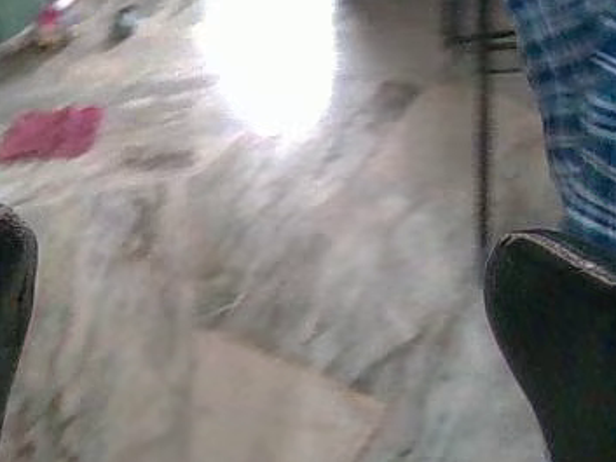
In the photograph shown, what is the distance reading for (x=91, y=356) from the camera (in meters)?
1.107

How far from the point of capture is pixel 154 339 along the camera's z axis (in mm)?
1127

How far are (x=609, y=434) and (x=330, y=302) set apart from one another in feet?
3.547

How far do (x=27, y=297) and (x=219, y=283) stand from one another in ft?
3.708

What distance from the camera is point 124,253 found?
4.268 ft

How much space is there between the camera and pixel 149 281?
123.4 centimetres

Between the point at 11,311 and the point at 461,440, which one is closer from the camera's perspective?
the point at 11,311

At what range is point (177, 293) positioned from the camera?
1203 millimetres

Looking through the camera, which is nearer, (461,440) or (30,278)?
(30,278)

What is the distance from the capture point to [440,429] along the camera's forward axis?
0.964 m

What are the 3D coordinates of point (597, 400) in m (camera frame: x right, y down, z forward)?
(0.031, 0.018, 0.082)

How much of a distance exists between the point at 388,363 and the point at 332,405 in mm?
107

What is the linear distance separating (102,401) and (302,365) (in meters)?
0.302

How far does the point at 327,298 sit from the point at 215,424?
0.937 ft

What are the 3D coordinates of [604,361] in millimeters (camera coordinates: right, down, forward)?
(32, 14, 81)

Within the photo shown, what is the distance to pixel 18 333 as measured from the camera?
8.9 cm

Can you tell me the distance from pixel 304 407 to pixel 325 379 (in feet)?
0.184

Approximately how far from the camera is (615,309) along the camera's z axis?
0.260ft

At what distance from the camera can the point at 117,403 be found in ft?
3.373

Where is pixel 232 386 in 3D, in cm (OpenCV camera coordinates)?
(-11.0, 22.6, 104.0)
